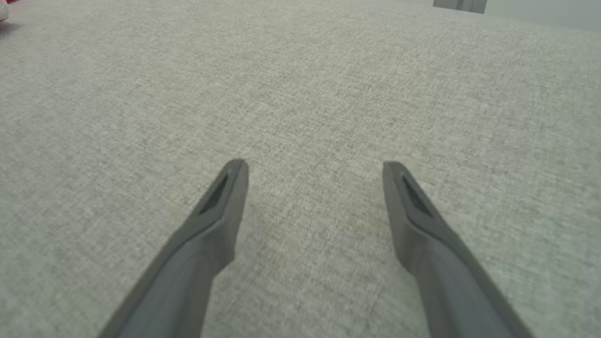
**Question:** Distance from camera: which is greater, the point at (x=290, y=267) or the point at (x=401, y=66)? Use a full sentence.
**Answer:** Depth comparison of the point at (x=290, y=267) and the point at (x=401, y=66): the farther is the point at (x=401, y=66).

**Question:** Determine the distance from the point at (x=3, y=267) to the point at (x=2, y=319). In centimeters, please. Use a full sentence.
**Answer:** A string stretched from the point at (x=3, y=267) to the point at (x=2, y=319) would measure 2.0 cm.

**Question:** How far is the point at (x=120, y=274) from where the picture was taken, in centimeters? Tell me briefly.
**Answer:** The point at (x=120, y=274) sits 10.6 cm from the camera.

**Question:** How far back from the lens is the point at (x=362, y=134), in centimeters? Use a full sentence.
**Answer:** In camera coordinates, the point at (x=362, y=134) has a depth of 13.6 cm.

